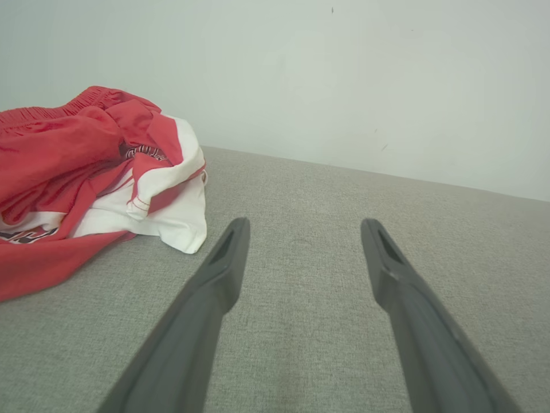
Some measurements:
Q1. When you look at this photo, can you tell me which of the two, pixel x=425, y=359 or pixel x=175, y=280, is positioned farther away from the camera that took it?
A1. pixel x=175, y=280

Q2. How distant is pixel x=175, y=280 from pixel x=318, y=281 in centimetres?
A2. 11.9

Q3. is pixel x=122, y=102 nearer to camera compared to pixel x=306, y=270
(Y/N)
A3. N

